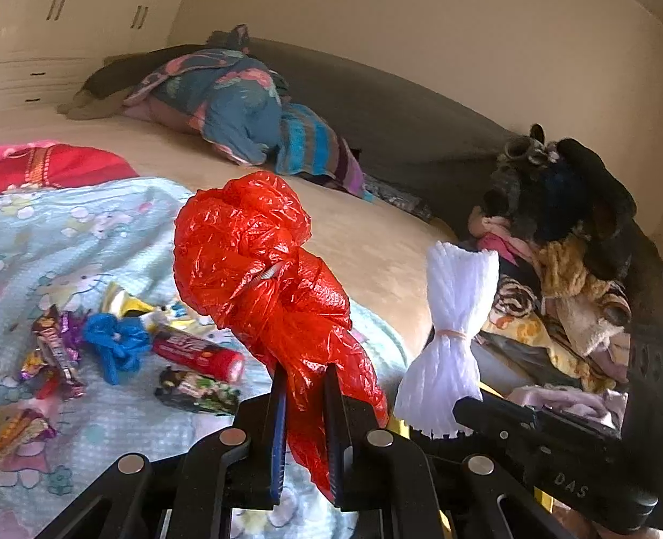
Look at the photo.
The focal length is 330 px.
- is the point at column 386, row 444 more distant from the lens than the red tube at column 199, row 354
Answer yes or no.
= no
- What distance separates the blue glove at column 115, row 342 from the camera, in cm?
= 25.5
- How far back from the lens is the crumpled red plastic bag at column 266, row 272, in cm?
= 12.0
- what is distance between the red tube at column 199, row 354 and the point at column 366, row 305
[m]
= 0.339
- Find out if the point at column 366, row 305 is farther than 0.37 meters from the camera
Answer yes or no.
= yes
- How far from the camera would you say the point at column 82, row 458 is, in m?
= 0.160
